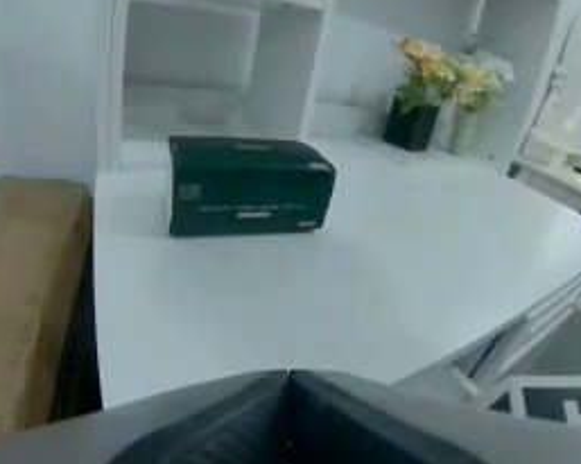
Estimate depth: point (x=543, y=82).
The depth is 76 centimetres.
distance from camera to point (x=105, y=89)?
Its depth is about 35 centimetres.
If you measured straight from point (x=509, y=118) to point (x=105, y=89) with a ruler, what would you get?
~98 centimetres
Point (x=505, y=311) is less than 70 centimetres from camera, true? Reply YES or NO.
YES
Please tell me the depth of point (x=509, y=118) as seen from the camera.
Its depth is about 83 centimetres.
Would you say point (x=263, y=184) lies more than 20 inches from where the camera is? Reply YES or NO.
NO
